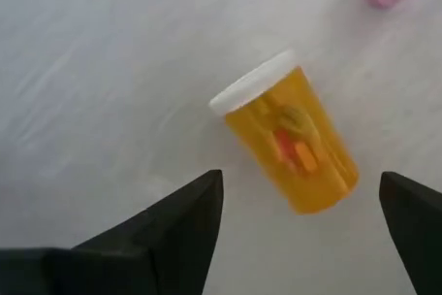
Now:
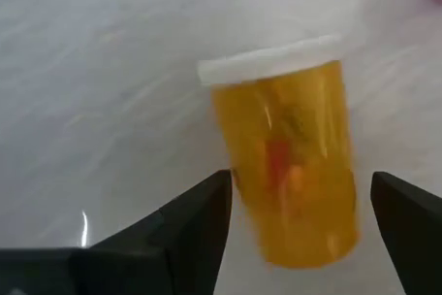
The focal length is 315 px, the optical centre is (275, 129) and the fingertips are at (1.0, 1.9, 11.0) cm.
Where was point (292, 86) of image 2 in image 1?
[274, 97]
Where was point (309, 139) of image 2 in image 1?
[302, 124]
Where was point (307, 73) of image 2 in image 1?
[279, 85]
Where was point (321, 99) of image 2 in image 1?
[297, 100]
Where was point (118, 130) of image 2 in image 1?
[158, 143]
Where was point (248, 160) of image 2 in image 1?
[263, 148]
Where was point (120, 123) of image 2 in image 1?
[158, 138]
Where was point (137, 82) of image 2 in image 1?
[164, 107]
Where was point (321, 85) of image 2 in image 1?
[293, 91]
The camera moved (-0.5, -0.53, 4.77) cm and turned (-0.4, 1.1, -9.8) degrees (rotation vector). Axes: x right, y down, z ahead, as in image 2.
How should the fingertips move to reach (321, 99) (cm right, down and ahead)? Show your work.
Same point in image 1: (297, 100)
Lens distortion: small
With the camera's turn undone = (297, 100) rotated by (0.4, -1.1, 9.8) degrees = (296, 101)
Shift in x = 296 - 321 = -25 px
Pixels from centre = 296 - 275 = 21 px
Depth = (focal length · move right - pixels from centre · move ahead) / shift = (315 · (-0.5) - 21 · 4.77) / (-25) = (-157.5 - 100.17) / (-25) = -257.67 / (-25) = 10.3 cm
Right of the camera = (x - centre x) · depth / focal length = (321 - 275) · 10.3 / 315 = 1.5 cm
Down from the camera = (y - centre y) · depth / focal length = (99 - 129) · 10.3 / 315 = -1.0 cm
From the fingertips = (right, down, depth) - fingertips = (1.5, -1.0, 10.3) - (1.0, 1.9, 11.0) = (0.5, -2.9, -0.7) cm
Between the fingers? no
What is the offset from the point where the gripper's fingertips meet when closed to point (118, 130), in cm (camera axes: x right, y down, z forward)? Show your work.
Same point in image 1: (158, 143)
Lens distortion: small
With the camera's turn undone = (158, 143) rotated by (0.4, -1.1, 9.8) degrees = (151, 120)
Shift in x = 151 - 118 = 33 px
Pixels from centre = 151 - 275 = -124 px
Depth = (focal length · move right - pixels from centre · move ahead) / shift = (315 · (-0.5) - (-124) · 4.77) / 33 = (-157.5 - (-591.48)) / 33 = 433.98 / 33 = 13.2 cm
Right of the camera = (x - centre x) · depth / focal length = (118 - 275) · 13.2 / 315 = -6.6 cm
Down from the camera = (y - centre y) · depth / focal length = (130 - 129) · 13.2 / 315 = 0.0 cm
From the fingertips = (right, down, depth) - fingertips = (-6.6, 0.0, 13.2) - (1.0, 1.9, 11.0) = (-7.6, -1.9, 2.2) cm
Between the fingers? no
